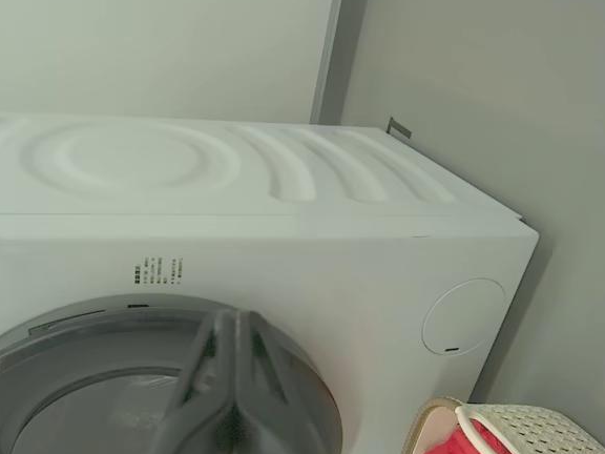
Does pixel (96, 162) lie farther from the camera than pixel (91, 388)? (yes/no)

yes

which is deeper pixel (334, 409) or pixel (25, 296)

pixel (334, 409)

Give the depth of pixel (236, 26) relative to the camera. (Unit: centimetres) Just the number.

101.7

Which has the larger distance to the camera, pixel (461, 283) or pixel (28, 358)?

pixel (461, 283)

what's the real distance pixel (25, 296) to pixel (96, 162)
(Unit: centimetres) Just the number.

19.1

